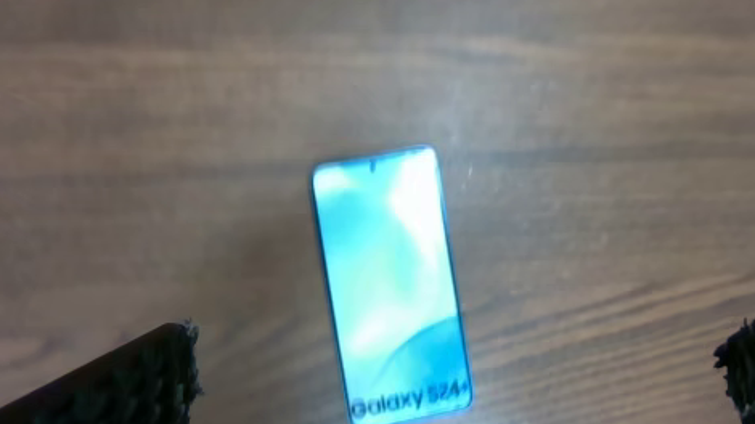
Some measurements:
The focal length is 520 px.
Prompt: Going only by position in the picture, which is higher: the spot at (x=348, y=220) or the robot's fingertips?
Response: The spot at (x=348, y=220)

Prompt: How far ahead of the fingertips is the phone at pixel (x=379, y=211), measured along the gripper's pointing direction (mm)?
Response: About 194mm

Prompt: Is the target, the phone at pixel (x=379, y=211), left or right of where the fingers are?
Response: Left

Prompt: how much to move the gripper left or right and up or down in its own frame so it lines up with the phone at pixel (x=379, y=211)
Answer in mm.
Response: Left 40mm, down 84mm

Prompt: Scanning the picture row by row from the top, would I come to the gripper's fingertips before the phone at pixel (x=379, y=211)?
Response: No

